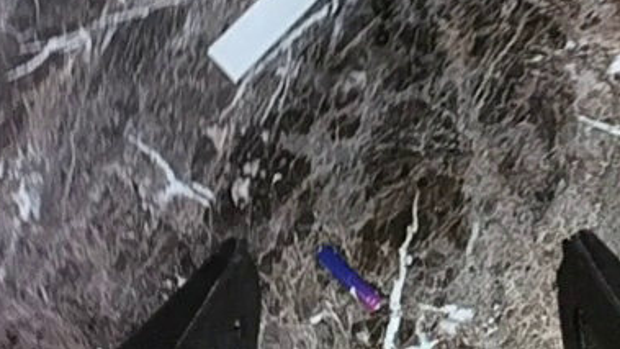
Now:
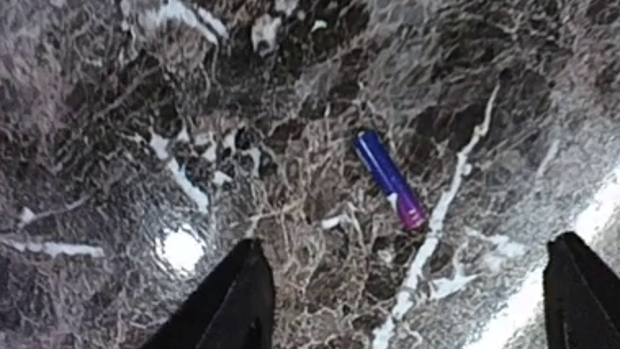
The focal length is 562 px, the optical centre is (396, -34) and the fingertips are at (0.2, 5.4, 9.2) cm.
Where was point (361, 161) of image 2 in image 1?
[327, 269]
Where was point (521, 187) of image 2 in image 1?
[456, 265]
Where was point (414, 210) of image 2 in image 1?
[372, 297]
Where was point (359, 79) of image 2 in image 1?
[313, 210]
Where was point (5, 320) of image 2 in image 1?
out of view
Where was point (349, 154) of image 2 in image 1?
[317, 266]
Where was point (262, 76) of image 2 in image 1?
[245, 222]
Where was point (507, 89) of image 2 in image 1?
[426, 193]
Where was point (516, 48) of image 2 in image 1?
[425, 160]
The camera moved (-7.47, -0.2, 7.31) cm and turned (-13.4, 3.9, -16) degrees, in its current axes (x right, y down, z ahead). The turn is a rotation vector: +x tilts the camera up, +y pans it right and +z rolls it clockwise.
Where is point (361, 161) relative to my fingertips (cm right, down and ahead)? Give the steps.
In image 1: (327, 269)
Lens distortion: too large to triangulate
Estimated depth ~ 21.7 cm
Right of the camera ~ -1.4 cm
Down from the camera ~ 7.8 cm
Offset = (right, down, depth) - fingertips = (-1.4, 7.8, 21.7) - (0.2, 5.4, 9.2) = (-1.6, 2.4, 12.5) cm
If I closed now, would that point be between the fingertips? no
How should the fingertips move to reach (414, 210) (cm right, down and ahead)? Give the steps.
In image 1: (372, 297)
Lens distortion: too large to triangulate
Estimated depth ~ 20.5 cm
Right of the camera ~ 0.7 cm
Down from the camera ~ 9.5 cm
Offset = (right, down, depth) - fingertips = (0.7, 9.5, 20.5) - (0.2, 5.4, 9.2) = (0.5, 4.1, 11.3) cm
If I closed now, would that point be between the fingertips? no
